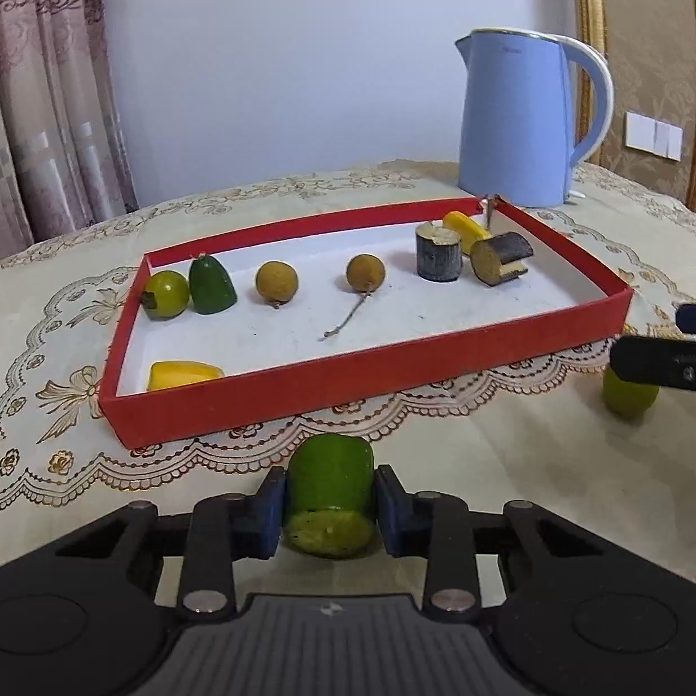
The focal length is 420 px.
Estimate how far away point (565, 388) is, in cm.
21.2
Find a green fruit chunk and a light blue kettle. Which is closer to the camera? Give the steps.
Green fruit chunk: pixel (213, 291), depth ≈ 27.7 cm
Light blue kettle: pixel (520, 154), depth ≈ 42.7 cm
Comparison: 27.7 < 42.7
Closer to the camera: green fruit chunk
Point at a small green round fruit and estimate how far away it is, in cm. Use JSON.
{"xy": [630, 401], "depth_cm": 17.8}
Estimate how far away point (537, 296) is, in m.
0.281
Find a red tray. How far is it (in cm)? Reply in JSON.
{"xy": [275, 390], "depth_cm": 19.2}
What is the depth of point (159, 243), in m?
0.422
